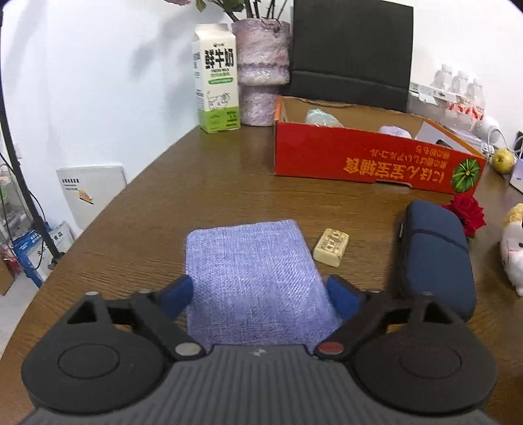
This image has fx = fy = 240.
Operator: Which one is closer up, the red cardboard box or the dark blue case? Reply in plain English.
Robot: The dark blue case is closest.
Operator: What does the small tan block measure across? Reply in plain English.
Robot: Around 0.023 metres across.
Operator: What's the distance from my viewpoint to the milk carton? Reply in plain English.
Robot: About 0.414 metres from the camera.
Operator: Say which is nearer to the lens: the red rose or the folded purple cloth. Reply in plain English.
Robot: Pretty sure it's the folded purple cloth.
